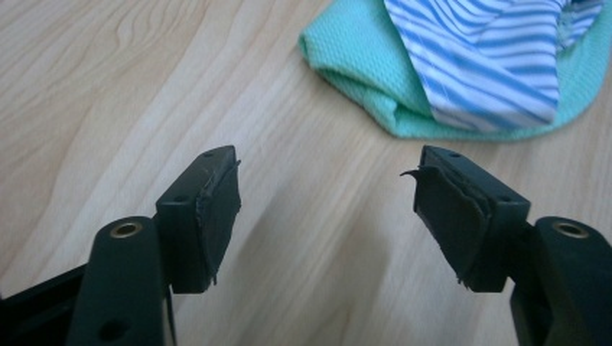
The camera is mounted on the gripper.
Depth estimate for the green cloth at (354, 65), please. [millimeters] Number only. 133
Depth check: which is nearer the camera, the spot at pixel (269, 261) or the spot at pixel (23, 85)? spot at pixel (269, 261)
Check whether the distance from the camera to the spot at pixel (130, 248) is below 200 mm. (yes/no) yes
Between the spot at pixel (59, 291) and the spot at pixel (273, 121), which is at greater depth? spot at pixel (273, 121)
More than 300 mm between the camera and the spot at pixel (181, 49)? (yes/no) no
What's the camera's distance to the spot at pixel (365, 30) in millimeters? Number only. 137
